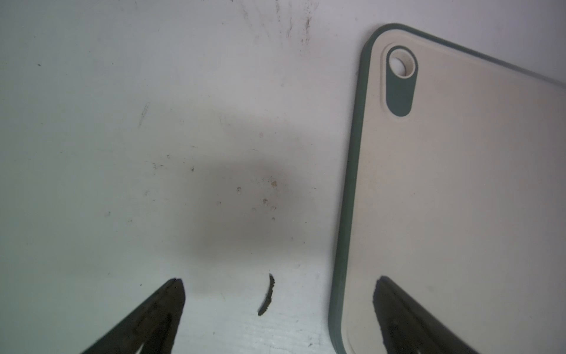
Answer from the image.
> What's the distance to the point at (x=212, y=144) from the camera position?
15.0 centimetres.
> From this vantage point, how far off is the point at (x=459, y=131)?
18.5 centimetres.
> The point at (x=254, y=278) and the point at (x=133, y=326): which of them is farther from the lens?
The point at (x=254, y=278).
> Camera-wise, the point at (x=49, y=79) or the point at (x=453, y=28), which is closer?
The point at (x=49, y=79).
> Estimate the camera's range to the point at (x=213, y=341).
13.3 centimetres.
